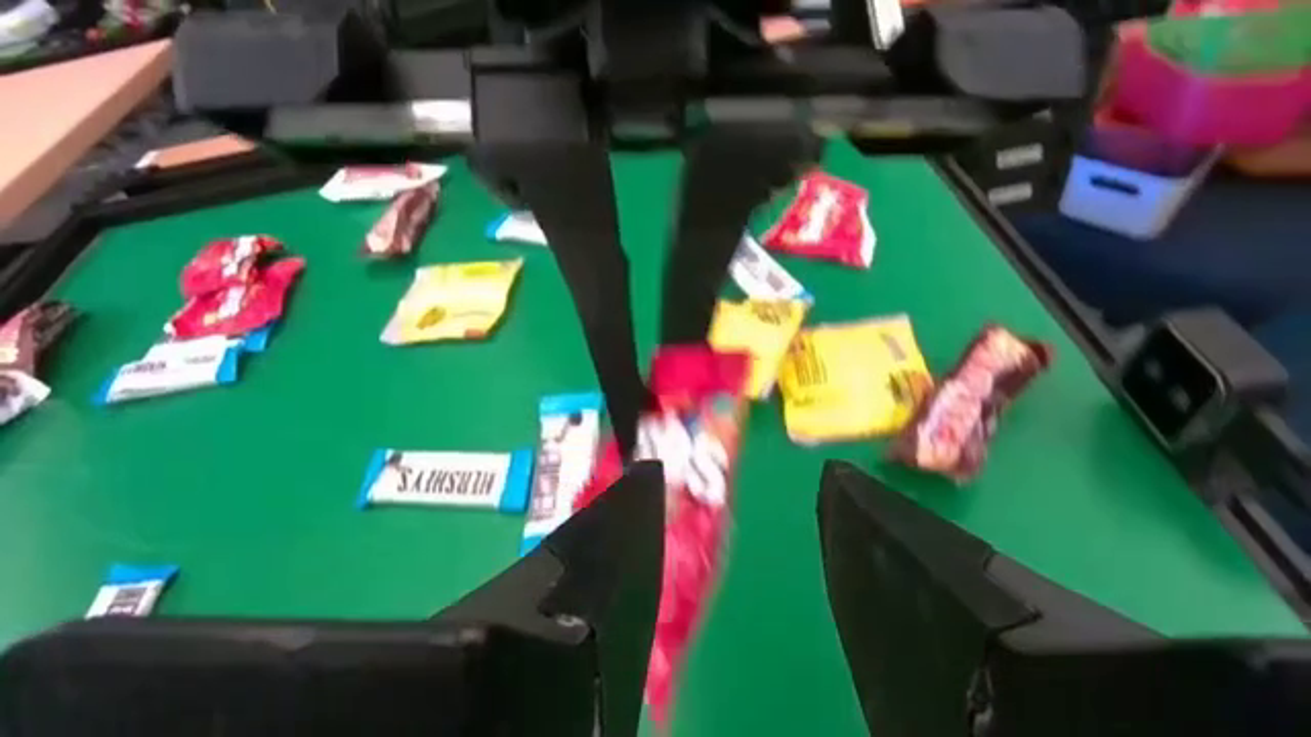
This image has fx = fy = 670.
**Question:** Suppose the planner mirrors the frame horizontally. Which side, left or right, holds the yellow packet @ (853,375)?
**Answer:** left

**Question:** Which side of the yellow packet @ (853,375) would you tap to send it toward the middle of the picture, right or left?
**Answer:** right

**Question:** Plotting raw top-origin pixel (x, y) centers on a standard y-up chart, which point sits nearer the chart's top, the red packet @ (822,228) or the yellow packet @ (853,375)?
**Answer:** the yellow packet

